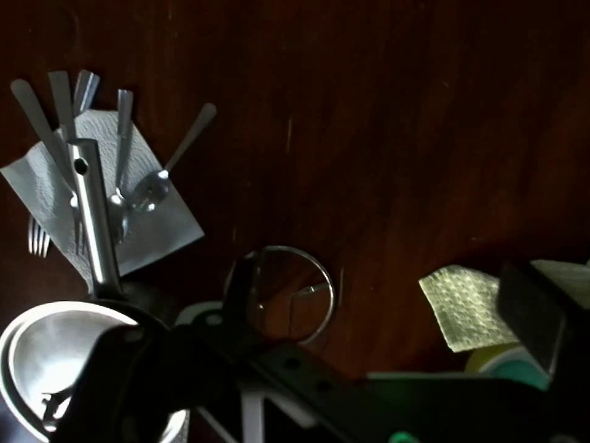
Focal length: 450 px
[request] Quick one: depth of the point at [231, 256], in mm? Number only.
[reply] 497
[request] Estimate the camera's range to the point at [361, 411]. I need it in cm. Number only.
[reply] 7.5
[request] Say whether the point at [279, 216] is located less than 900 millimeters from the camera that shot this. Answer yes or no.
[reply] Yes
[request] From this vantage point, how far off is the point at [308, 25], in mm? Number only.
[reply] 436
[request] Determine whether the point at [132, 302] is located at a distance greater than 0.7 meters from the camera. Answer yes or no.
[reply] No
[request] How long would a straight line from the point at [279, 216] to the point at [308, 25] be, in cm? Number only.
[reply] 19.2
